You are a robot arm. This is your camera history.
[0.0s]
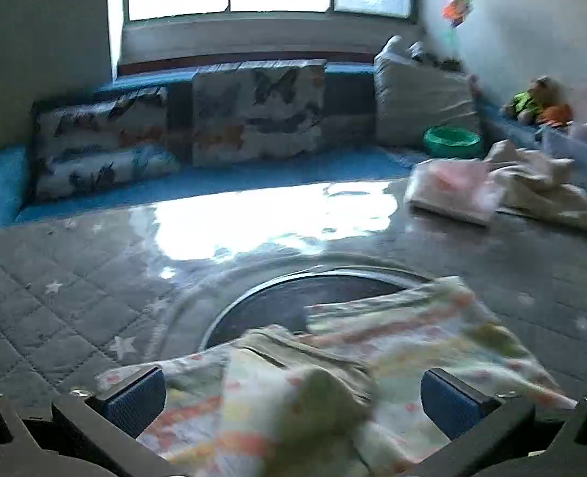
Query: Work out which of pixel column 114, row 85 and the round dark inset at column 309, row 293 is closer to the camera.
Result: the round dark inset at column 309, row 293
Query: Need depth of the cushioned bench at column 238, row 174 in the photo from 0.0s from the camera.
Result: 1541 millimetres
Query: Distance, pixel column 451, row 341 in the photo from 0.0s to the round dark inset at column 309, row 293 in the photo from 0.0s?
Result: 135 millimetres
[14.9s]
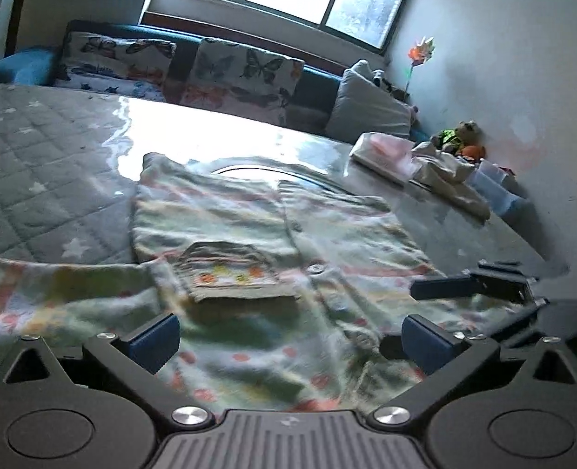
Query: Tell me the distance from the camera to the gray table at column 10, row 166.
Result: 270 millimetres
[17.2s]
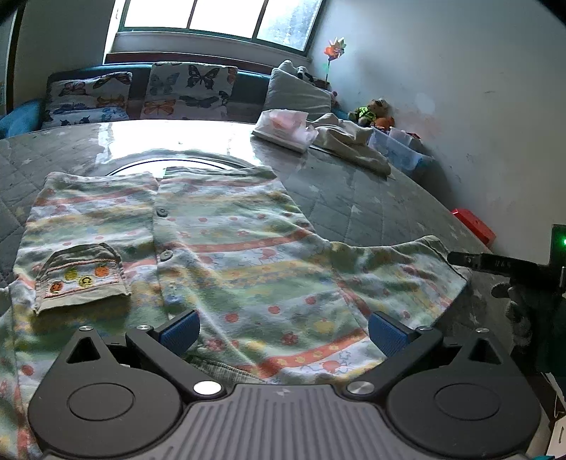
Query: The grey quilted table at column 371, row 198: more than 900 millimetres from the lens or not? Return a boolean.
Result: false
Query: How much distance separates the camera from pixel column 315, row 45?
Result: 2282 millimetres
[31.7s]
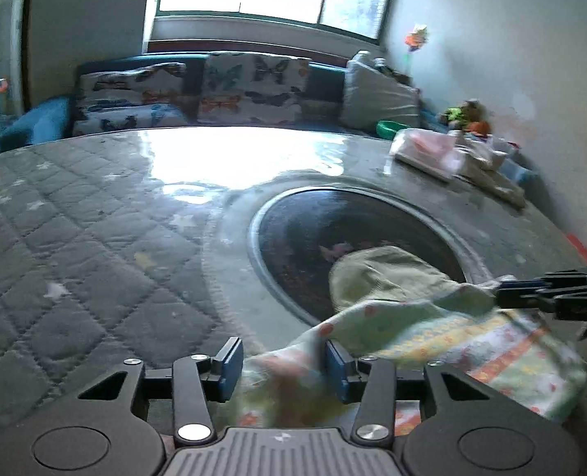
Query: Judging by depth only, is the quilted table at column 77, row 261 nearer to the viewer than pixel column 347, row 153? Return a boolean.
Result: true
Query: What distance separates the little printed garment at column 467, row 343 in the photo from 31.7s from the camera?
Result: 180 millimetres
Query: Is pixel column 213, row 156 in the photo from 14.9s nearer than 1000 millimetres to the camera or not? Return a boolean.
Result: true
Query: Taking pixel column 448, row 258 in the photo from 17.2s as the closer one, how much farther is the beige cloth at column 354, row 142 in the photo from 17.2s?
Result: 284 millimetres
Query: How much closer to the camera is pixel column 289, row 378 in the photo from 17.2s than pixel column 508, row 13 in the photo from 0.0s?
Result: 1654 millimetres
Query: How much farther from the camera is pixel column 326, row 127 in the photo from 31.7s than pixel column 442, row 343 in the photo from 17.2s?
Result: 1684 millimetres
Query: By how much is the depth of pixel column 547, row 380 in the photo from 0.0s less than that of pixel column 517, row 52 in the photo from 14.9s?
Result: 1346 millimetres
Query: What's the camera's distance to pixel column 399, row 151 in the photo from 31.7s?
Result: 523 millimetres
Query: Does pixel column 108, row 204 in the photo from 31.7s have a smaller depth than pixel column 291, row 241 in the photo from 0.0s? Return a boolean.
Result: true
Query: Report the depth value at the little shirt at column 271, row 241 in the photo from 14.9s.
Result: 329 millimetres
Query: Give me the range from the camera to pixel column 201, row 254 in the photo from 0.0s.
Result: 420 millimetres
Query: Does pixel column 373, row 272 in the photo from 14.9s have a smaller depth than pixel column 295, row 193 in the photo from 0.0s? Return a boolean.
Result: true
